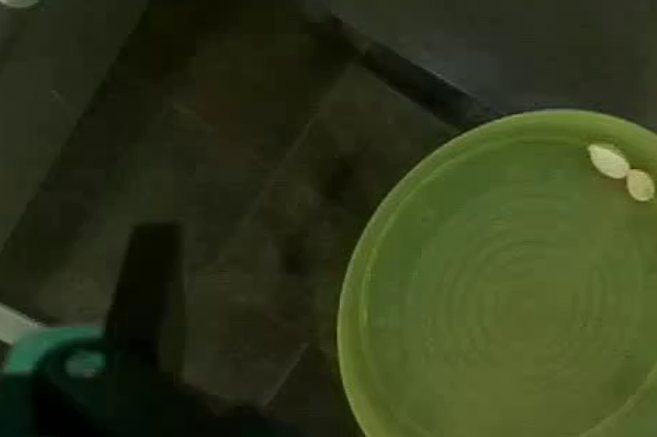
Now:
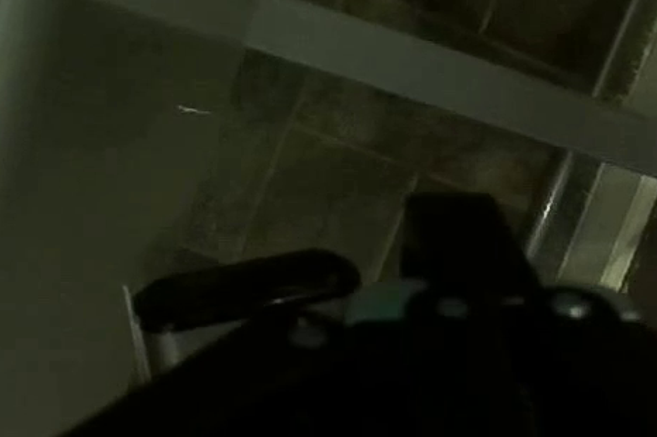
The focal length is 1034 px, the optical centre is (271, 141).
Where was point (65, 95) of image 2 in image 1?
out of view
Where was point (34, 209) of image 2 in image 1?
out of view
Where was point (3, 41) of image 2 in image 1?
out of view
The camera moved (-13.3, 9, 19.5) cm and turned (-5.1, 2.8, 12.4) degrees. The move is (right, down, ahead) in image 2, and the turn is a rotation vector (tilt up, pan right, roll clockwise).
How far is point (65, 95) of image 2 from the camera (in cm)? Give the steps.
Same point in image 1: out of view, so can't triangulate
Depth by eye ~ 24.2 cm
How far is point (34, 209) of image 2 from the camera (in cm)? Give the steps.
Same point in image 1: out of view, so can't triangulate
Depth by eye ~ 24.8 cm
